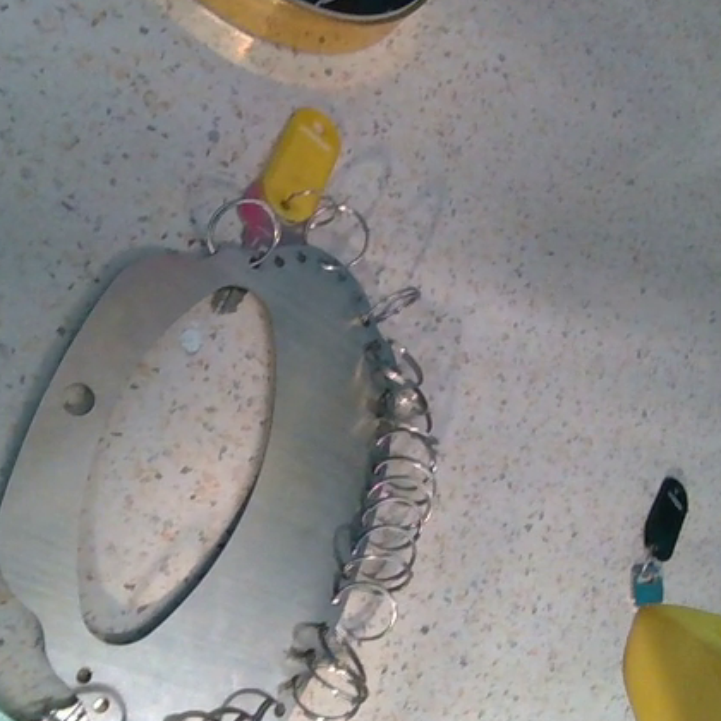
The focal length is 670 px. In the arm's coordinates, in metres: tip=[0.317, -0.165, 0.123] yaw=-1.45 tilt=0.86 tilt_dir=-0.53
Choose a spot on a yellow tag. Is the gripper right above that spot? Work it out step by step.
Yellow tag: pixel (301, 153)
Going straight down, the gripper lands at: (77, 575)
Gap right in the image ≈ 0.070 m
Gap up in the image ≈ 0.146 m
Image right, in the arm's axes = (cos(yaw), sin(yaw)) = (cos(-1.45), sin(-1.45)) = (0.121, -0.993)
Image up, in the arm's axes = (-sin(yaw), cos(yaw)) = (0.993, 0.121)
Move = gap right * image right + gap up * image up = 0.070 * (0.121, -0.993) + 0.146 * (0.993, 0.121) = (0.153, -0.052) m
Target = tip + move = (0.317, -0.165) + (0.153, -0.052) = (0.470, -0.217) m
Length of the move = sqrt(0.153^2 + (-0.052)^2) = 0.162 m
Lined up (within 0.02 m)? 0.162 >= 0.02, so no
